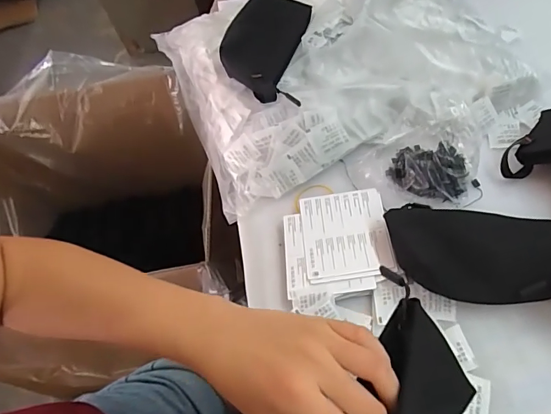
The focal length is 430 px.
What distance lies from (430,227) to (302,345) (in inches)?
9.31

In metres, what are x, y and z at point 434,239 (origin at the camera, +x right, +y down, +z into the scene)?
(0.163, 0.033, 0.424)

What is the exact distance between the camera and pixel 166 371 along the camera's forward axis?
490 millimetres

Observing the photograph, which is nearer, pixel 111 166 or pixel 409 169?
pixel 409 169

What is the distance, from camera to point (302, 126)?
50.5 centimetres

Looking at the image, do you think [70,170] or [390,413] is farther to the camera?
[70,170]

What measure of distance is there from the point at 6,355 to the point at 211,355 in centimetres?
63.4

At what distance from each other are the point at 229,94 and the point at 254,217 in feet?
0.540

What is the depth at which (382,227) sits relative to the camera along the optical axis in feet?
1.519

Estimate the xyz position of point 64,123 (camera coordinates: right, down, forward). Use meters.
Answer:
(-0.445, -0.181, 0.954)

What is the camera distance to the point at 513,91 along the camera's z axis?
1.694ft

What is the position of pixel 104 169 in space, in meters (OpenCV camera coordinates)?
(-0.432, -0.099, 1.138)

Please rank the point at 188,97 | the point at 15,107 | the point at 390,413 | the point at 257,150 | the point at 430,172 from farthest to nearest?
the point at 15,107
the point at 188,97
the point at 257,150
the point at 430,172
the point at 390,413

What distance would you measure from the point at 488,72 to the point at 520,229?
0.712ft

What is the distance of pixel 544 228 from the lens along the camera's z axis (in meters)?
0.420

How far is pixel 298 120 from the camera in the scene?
507mm

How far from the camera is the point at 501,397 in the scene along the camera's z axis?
0.360 metres

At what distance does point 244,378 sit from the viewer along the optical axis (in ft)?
0.845

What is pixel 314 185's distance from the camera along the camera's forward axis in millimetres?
513

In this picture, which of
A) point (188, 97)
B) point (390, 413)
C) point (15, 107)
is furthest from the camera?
point (15, 107)

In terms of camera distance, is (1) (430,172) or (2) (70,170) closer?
(1) (430,172)

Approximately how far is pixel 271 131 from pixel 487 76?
28.7 centimetres

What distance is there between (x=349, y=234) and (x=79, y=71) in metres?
0.781
